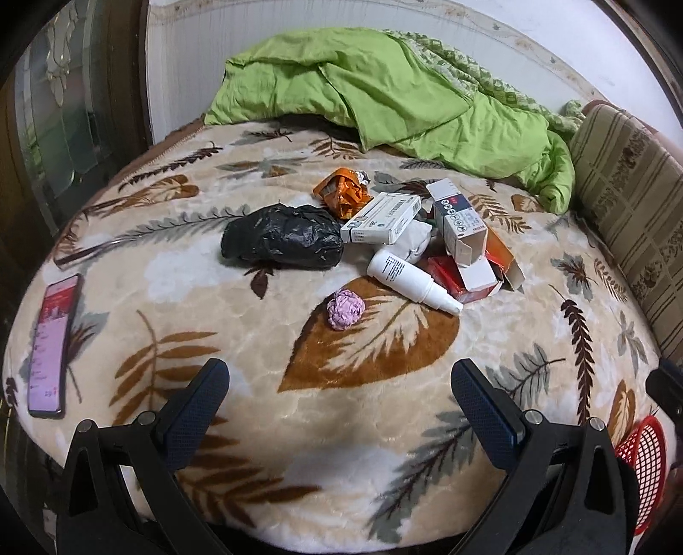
I need to know if point x=246, y=171 is closer than 900 millimeters to the camera.
[1] Yes
[2] No
[1] Yes

Point x=489, y=144 is how far from point x=246, y=171?
[1] 1190 millimeters
[2] 589 millimeters
[3] 837 millimeters
[2] 589 millimeters

quick q: point x=269, y=503 farther from cam than point x=268, y=142?
[1] Yes
[2] No
[2] No

